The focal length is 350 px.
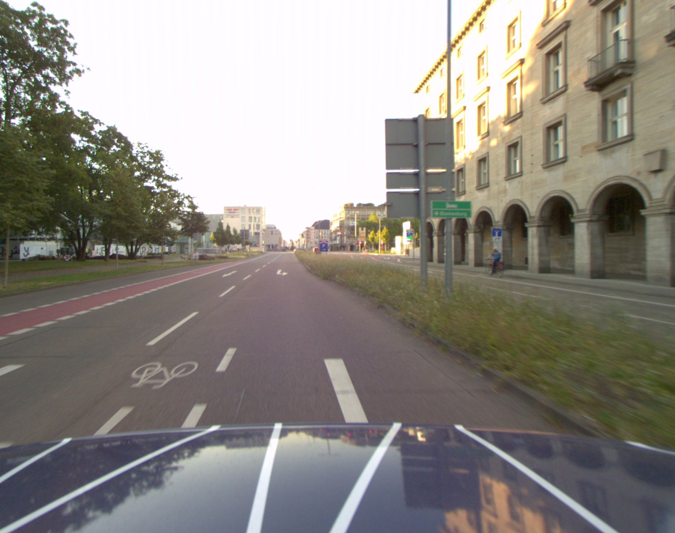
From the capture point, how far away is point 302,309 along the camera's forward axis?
954 cm

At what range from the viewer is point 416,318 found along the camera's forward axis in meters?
7.31

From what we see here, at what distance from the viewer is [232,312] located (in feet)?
29.7

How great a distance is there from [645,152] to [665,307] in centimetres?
803

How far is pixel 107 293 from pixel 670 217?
895 inches

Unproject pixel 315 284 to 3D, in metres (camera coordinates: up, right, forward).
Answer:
(-0.76, -1.15, 15.51)

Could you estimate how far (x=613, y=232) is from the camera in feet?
75.6

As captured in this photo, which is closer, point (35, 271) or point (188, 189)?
point (35, 271)

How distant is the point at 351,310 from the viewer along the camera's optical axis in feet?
30.5

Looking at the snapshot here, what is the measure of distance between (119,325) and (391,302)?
6.29 m

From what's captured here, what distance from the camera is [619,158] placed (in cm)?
1818

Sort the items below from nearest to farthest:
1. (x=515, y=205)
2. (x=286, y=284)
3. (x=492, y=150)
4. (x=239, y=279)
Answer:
(x=286, y=284) < (x=239, y=279) < (x=515, y=205) < (x=492, y=150)

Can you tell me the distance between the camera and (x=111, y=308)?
9641mm

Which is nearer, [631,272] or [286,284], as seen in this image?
[286,284]

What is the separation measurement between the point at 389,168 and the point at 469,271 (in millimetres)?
19771

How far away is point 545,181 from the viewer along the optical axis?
2275cm

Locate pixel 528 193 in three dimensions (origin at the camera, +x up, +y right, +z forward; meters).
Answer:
(4.65, 11.58, 24.26)

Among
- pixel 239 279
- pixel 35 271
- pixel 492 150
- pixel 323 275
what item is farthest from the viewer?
pixel 492 150

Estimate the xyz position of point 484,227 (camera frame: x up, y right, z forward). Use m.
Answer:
(3.86, 13.36, 36.17)

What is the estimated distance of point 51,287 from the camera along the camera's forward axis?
13.8 m

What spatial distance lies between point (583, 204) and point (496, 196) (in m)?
7.69

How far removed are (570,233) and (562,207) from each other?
1837 millimetres

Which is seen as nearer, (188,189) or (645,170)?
(645,170)
